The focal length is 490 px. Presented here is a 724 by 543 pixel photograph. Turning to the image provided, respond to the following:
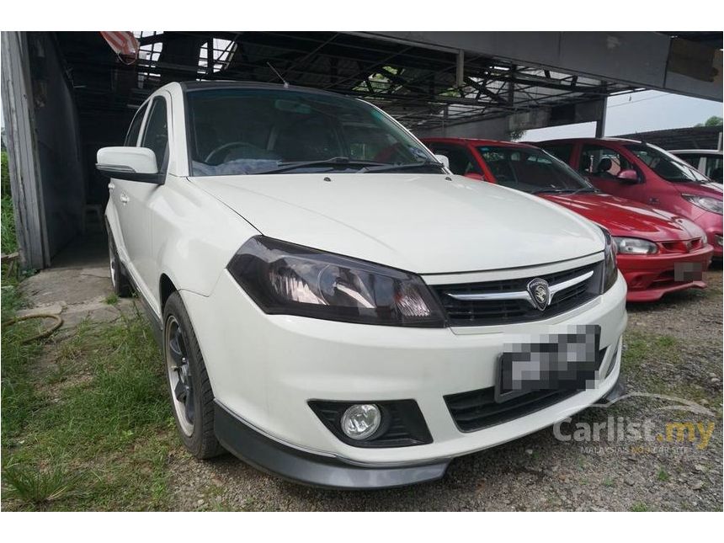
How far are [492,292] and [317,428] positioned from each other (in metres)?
0.67

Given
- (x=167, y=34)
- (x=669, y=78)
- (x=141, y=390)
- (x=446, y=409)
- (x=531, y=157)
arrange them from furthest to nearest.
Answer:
(x=669, y=78) > (x=167, y=34) > (x=531, y=157) > (x=141, y=390) > (x=446, y=409)

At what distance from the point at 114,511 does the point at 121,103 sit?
12457 millimetres

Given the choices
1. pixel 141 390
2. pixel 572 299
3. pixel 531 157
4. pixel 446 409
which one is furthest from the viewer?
pixel 531 157

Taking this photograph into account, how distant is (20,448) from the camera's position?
2020 mm

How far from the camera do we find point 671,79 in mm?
9023

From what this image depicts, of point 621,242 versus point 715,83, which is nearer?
point 621,242

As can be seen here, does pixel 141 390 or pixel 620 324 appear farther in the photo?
pixel 141 390

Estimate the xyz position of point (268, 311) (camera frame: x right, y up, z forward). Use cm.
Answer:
(-27, -11, 142)

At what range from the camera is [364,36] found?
5.17 m

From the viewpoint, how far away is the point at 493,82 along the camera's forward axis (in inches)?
432

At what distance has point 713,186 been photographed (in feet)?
18.3

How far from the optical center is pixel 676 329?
11.2 feet

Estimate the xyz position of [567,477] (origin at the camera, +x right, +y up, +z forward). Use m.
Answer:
(0.77, -0.77, 1.85)

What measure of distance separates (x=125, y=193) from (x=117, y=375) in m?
1.20

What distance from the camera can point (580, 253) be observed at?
1824mm

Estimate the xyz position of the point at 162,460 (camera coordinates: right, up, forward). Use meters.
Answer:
(-0.77, -0.73, 1.92)

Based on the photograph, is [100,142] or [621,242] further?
[100,142]

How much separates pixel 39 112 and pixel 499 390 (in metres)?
6.58

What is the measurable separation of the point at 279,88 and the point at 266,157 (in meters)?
0.64

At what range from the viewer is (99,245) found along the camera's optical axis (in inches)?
292

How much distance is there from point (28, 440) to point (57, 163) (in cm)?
619

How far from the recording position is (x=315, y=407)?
1423mm
